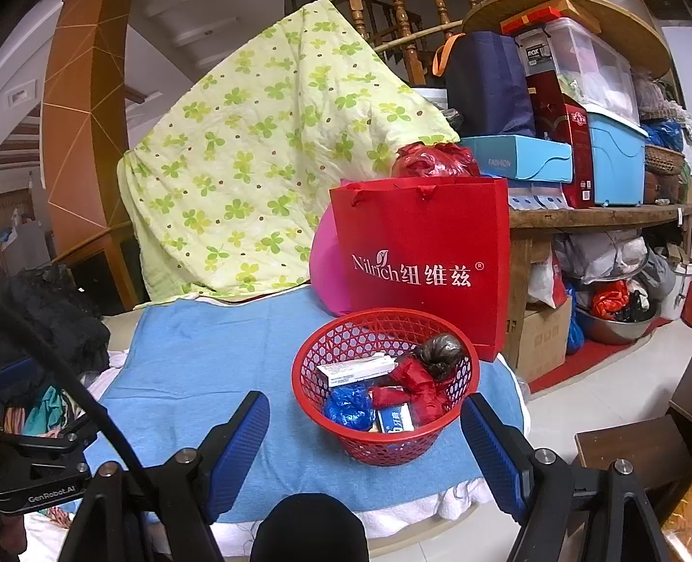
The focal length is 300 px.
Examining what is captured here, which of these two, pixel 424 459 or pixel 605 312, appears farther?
pixel 605 312

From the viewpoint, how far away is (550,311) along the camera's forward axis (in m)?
0.858

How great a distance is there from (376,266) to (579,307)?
1073 millimetres

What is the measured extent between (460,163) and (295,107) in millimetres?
906

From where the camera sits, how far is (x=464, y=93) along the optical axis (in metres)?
0.722

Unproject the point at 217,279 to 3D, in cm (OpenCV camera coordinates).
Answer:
(-52.3, -1.4, 115.1)

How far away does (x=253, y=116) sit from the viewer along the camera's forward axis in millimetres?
1178

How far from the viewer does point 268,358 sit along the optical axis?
2.176 feet

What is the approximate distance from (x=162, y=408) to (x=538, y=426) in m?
1.106

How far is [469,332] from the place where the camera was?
51.4 cm

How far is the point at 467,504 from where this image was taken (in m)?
0.369

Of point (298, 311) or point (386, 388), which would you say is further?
point (298, 311)

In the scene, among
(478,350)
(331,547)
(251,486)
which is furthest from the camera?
(478,350)

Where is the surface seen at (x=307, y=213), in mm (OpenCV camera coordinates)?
(-167, -292, 1267)

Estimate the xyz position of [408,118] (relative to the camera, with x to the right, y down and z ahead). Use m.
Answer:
(0.181, -0.504, 0.811)

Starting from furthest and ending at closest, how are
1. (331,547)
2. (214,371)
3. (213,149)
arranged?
(213,149) > (214,371) > (331,547)

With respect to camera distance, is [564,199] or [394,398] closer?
[394,398]

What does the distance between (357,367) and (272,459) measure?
0.660ft

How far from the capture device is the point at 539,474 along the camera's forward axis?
0.198ft

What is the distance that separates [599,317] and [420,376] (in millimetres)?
1135

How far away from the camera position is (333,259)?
0.768 metres

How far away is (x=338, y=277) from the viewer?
2.503 ft

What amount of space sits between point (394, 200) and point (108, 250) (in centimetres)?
127.2
